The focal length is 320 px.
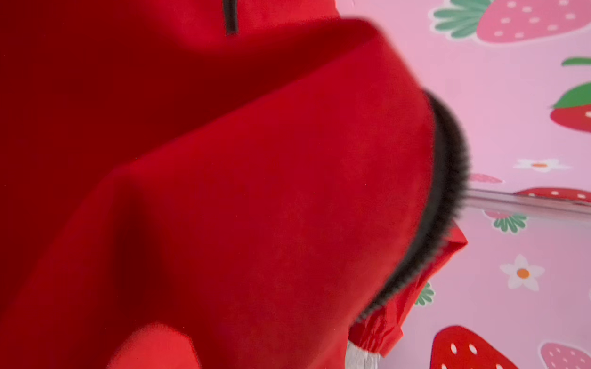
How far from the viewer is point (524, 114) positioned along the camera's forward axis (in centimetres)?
39.1

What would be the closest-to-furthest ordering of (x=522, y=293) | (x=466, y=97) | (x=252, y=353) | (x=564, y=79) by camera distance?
(x=252, y=353)
(x=564, y=79)
(x=466, y=97)
(x=522, y=293)

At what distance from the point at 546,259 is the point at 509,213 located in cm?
9.1

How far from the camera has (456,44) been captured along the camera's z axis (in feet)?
0.954

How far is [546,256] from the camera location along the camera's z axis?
0.658 m

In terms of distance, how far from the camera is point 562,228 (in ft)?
2.140

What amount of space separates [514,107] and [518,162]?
0.596 ft

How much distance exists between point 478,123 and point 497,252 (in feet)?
1.185

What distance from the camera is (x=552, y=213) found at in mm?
663

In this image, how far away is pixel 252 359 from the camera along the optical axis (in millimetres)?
66

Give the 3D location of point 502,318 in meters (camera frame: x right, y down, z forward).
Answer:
(0.378, 0.237, 0.673)

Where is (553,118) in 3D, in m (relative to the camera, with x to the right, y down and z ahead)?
(0.267, -0.066, 0.391)

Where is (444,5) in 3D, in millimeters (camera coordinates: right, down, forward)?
(103, -120, 251)

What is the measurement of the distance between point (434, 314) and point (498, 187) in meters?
0.269

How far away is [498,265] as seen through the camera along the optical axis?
68.5 centimetres

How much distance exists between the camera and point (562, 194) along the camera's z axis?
63.3cm

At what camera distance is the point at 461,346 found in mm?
692

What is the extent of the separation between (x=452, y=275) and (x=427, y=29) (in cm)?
56.9

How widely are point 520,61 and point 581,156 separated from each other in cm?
25.5

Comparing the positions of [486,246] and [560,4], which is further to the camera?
[486,246]

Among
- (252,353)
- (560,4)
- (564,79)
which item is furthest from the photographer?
(564,79)

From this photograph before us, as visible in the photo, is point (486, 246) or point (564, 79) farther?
point (486, 246)

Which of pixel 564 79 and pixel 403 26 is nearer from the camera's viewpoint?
pixel 403 26
